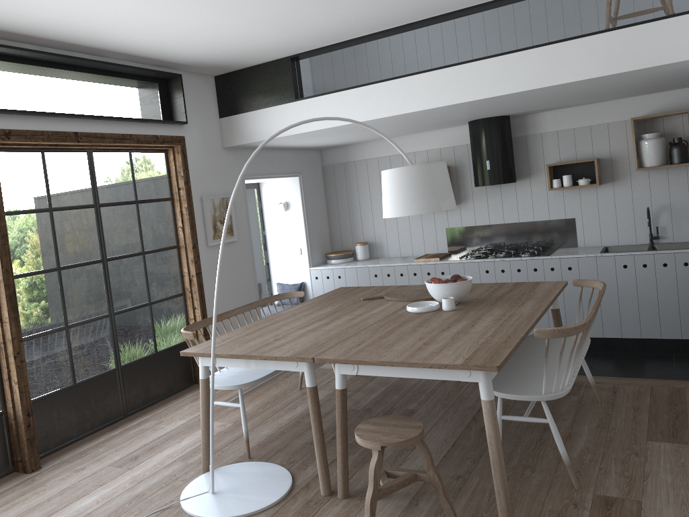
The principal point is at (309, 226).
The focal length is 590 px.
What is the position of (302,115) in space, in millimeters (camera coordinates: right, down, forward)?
(-72, -990, 5299)

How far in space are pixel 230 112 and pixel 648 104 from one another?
12.9ft

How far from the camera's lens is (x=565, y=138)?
596cm

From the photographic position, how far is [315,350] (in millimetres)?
3188

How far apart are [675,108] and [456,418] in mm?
3677

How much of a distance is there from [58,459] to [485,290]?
320cm

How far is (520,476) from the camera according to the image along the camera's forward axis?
3.09 meters

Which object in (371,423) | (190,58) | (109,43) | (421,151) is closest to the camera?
(371,423)

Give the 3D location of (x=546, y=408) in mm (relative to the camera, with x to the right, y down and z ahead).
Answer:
(1183, 906, 2967)

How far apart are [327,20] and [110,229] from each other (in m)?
2.34

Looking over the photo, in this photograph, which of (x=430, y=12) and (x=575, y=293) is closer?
(x=430, y=12)

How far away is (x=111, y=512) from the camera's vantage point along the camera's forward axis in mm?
3223

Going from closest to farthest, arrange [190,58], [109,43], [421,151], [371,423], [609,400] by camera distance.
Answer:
1. [371,423]
2. [609,400]
3. [109,43]
4. [190,58]
5. [421,151]

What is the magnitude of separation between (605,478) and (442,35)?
129 inches

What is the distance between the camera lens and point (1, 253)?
12.5 ft

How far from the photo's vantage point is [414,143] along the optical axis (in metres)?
6.79

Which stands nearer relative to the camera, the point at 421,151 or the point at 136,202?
the point at 136,202

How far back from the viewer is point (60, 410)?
4254 mm

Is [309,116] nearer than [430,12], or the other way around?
[430,12]

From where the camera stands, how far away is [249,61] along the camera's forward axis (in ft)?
17.5

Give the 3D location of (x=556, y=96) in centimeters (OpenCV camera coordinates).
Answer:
(202, -107, 488)

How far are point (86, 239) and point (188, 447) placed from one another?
174 cm

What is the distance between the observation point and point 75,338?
440cm
